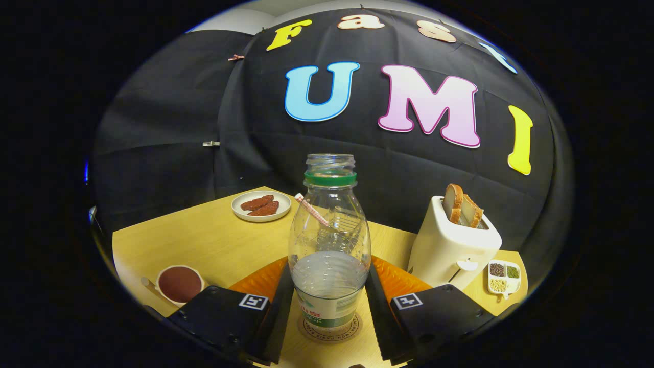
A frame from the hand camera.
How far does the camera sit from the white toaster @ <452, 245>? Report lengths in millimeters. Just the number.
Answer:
160
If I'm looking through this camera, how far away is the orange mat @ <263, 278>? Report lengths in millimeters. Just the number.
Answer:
96
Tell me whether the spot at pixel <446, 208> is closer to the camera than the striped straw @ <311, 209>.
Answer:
nope
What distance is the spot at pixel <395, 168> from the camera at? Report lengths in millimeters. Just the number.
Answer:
477
